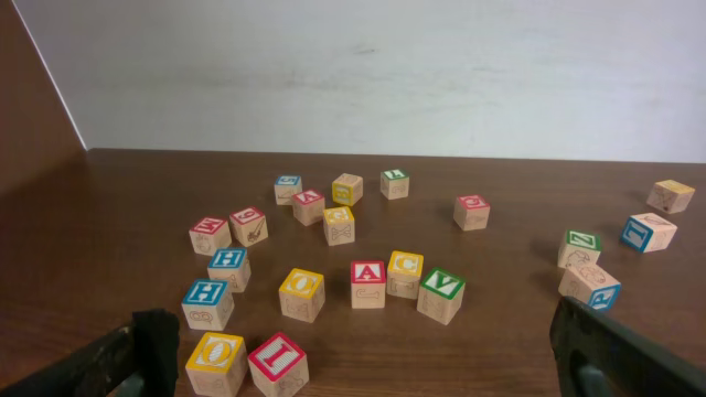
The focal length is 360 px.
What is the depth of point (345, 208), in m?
0.411
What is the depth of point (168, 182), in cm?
54.8
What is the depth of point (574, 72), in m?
0.531
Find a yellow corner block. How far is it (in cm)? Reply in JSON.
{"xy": [216, 349], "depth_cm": 25.4}
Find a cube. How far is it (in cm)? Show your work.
Position in the image: (648, 232)
Opposite edges: (639, 250), (657, 215)
Span in pixels = √((657 - 639)² + (250 - 215)²) = 39 px
Actual span ≈ 4.4 cm
Distance = focal length · actual span / span in pixels = 360 · 4.4 / 39 = 40.6 cm
